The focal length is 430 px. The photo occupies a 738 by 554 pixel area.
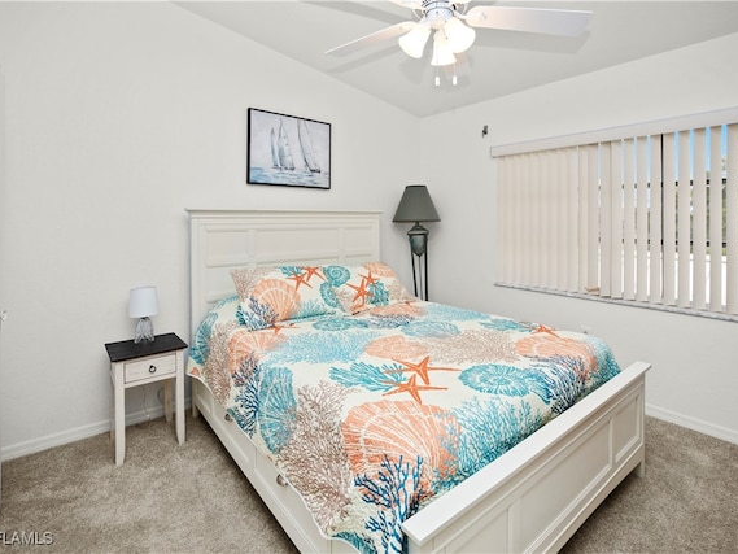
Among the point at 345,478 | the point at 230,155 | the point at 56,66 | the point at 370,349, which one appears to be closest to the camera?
the point at 345,478

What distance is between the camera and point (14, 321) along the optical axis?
242 centimetres

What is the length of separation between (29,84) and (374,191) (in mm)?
2493

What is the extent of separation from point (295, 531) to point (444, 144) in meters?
3.45

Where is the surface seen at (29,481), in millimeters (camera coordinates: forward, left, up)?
(2215, 1716, -1036)

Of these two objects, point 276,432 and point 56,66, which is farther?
point 56,66

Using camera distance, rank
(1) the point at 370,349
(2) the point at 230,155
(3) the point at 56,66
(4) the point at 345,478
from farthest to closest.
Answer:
(2) the point at 230,155 → (3) the point at 56,66 → (1) the point at 370,349 → (4) the point at 345,478

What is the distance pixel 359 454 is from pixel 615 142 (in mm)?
2796

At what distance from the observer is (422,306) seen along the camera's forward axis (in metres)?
3.03

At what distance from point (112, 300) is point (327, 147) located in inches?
77.0

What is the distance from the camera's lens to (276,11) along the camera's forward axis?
109 inches

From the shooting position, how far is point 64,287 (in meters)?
2.55

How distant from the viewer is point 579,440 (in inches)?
65.3

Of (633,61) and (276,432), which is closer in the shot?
(276,432)

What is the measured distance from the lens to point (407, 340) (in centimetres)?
221

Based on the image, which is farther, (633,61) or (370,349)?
(633,61)

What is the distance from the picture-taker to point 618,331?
119 inches

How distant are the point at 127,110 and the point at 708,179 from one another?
356 centimetres

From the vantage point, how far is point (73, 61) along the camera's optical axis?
251cm

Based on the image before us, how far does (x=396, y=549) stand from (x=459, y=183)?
3.35 meters

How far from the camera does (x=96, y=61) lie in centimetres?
258

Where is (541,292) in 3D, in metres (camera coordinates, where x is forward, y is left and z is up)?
(3.46, -1.40, -0.13)

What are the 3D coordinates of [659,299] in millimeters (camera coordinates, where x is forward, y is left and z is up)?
(2828, -1943, -147)
